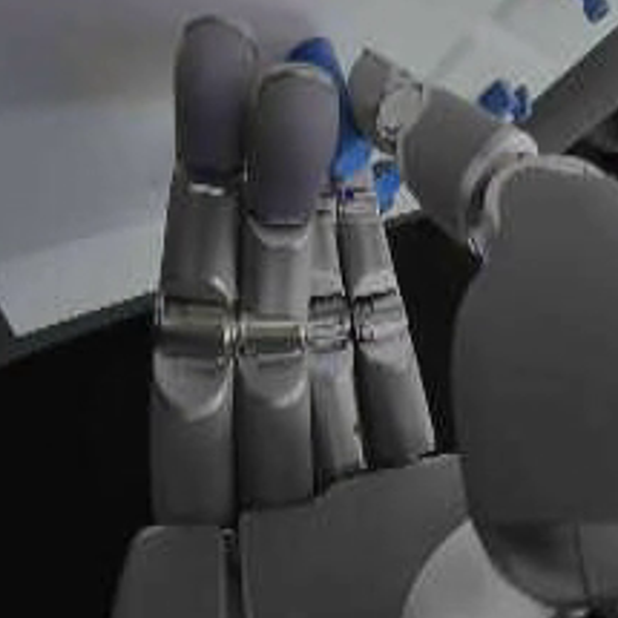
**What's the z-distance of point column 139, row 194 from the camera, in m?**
Point column 139, row 194 sits about 0.179 m away.

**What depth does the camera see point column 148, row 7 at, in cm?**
About 9.8 cm from the camera.

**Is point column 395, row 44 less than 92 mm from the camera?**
No.

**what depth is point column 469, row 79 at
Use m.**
The depth is 0.199 m.

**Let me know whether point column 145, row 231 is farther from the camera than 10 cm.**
Yes.

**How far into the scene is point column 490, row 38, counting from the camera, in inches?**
6.7 in, roughly.

